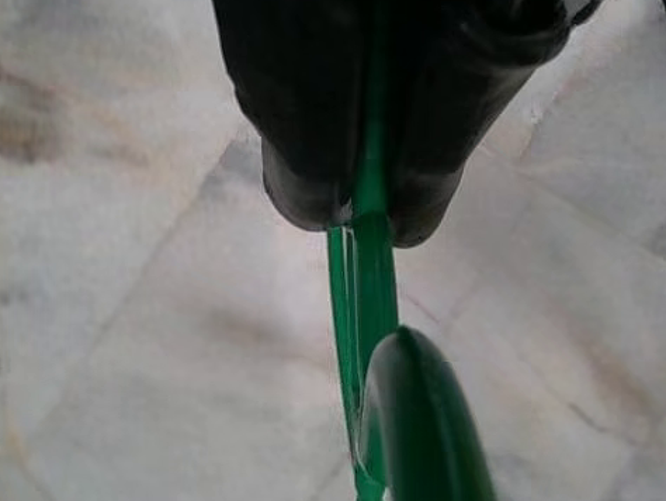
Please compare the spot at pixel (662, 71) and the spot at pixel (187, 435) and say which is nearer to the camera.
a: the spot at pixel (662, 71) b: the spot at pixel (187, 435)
a: the spot at pixel (662, 71)
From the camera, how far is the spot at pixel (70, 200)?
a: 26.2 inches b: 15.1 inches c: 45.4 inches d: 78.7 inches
a: 26.2 inches
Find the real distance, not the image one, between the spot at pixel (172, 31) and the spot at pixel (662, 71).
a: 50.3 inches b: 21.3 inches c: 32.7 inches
b: 21.3 inches
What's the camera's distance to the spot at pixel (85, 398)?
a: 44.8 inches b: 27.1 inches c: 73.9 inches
b: 27.1 inches
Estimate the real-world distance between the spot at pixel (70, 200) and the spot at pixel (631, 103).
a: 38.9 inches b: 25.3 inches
b: 25.3 inches
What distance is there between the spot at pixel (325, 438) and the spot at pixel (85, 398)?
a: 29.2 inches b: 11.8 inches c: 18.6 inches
b: 11.8 inches
